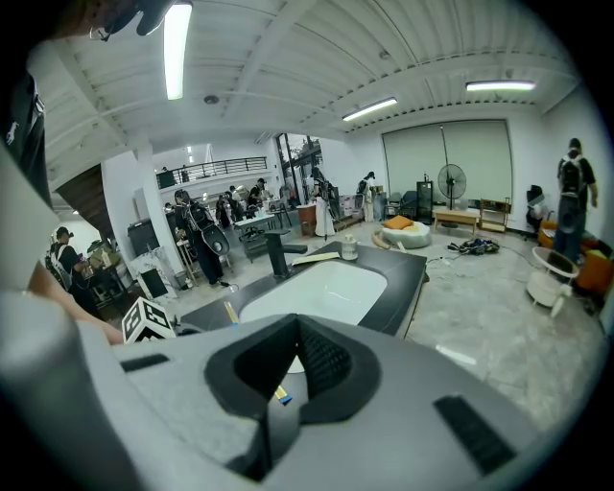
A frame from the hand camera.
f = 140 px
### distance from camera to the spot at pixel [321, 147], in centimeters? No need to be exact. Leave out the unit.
474

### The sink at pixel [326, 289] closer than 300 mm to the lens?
no

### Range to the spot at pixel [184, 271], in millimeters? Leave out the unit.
2074

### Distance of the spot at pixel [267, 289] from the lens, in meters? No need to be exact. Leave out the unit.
0.49

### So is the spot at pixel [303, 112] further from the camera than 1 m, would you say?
yes

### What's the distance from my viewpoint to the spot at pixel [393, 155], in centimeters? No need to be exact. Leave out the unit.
334

